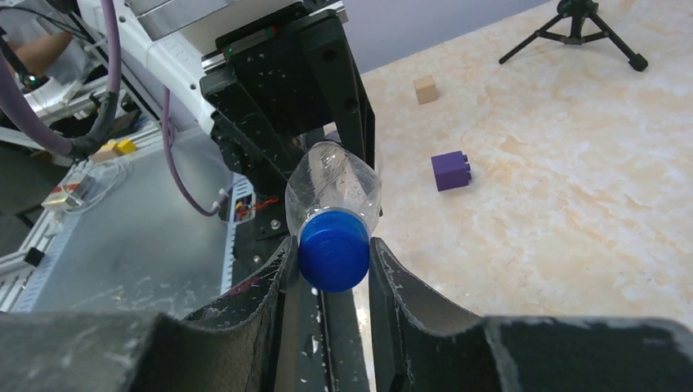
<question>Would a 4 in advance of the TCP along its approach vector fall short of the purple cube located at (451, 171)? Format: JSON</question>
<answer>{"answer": true}</answer>
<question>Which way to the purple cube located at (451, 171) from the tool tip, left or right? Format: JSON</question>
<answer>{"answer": "right"}</answer>
